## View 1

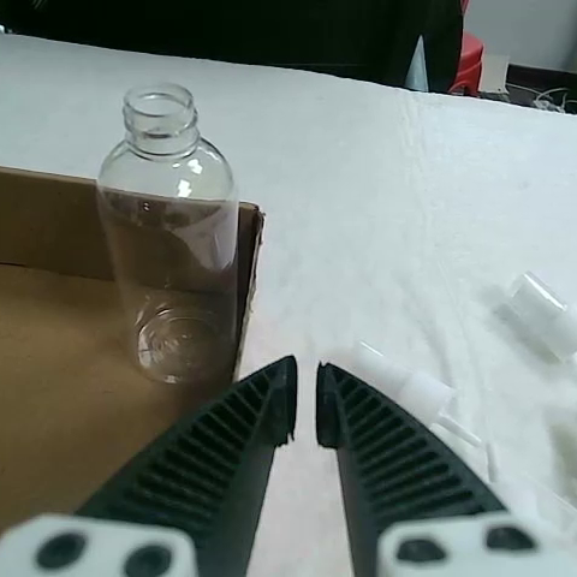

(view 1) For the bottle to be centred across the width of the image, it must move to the right.
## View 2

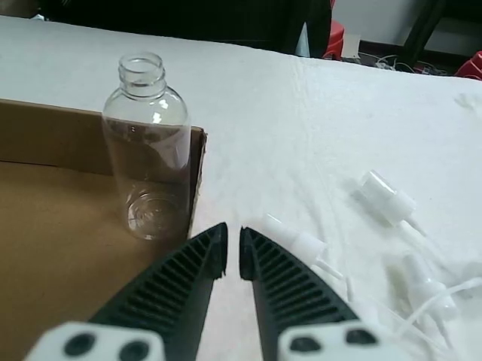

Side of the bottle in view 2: left.
